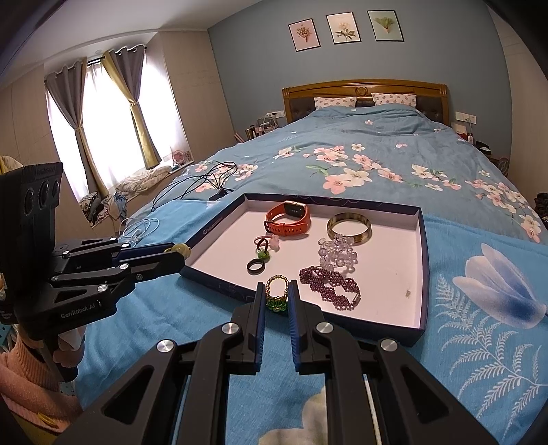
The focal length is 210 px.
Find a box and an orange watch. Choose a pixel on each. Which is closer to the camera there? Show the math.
Box: pixel (390, 274), depth: about 20.3 cm
Orange watch: pixel (288, 207), depth: about 33.2 cm
Comparison: 20.3 < 33.2
Closer to the camera: box
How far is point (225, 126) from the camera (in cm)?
261.6
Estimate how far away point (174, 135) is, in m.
2.210
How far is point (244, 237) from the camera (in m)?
0.321
